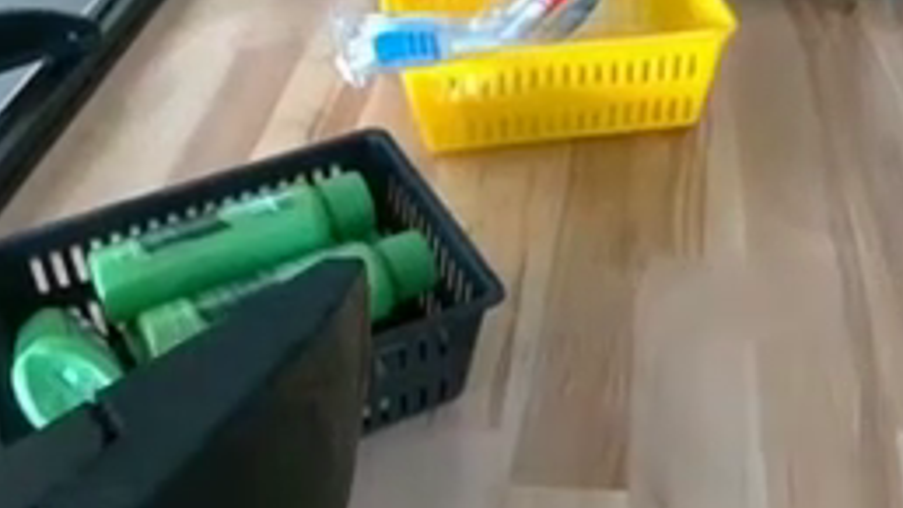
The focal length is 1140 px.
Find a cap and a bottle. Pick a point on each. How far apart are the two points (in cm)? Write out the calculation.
Cap: at (68, 362), depth ≈ 31.7 cm
Bottle: at (260, 232), depth ≈ 39.1 cm
Gap across the image ≈ 4.6 cm
Depth gap = 39.1 - 31.7 = 7.4 cm
Distance = √(gap across the image² + depth gap²) = √(4.6² + 7.4²) = 8.7 cm
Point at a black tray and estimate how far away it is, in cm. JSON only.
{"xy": [29, 268], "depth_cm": 39.0}
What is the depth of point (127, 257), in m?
0.380
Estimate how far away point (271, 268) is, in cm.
38.9
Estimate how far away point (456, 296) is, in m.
0.382
